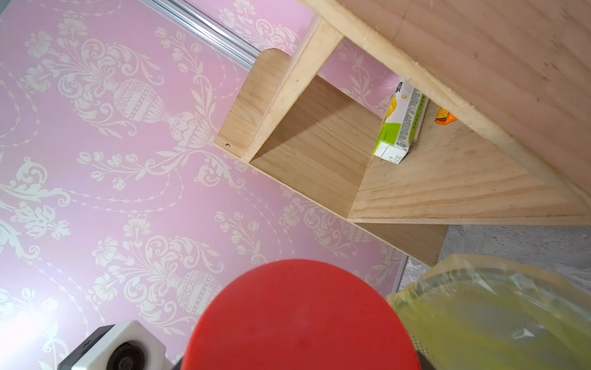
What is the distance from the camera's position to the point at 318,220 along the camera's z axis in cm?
72.6

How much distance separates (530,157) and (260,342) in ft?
0.605

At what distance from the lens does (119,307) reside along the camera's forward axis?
0.580 m

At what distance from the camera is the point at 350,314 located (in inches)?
3.24

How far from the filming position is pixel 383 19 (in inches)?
5.92

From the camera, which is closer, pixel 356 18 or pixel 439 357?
pixel 356 18

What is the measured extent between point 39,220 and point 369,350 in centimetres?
69.0

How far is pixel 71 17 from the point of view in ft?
2.026

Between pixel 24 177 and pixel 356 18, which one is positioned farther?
pixel 24 177

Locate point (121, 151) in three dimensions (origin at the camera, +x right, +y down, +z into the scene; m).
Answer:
(-0.353, -0.062, 0.615)

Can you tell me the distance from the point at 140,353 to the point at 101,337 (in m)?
0.023

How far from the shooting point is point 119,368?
154mm

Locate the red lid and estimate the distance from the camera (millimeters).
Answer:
[301, 367], 73 millimeters

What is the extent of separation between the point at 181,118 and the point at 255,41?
22.6 centimetres

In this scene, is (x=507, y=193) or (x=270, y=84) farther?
(x=270, y=84)

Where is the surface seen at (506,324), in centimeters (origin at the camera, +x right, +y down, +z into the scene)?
(15.3, 9.5, 21.4)

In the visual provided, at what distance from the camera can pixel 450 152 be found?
1.217 ft

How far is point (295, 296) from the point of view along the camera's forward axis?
8.5 cm
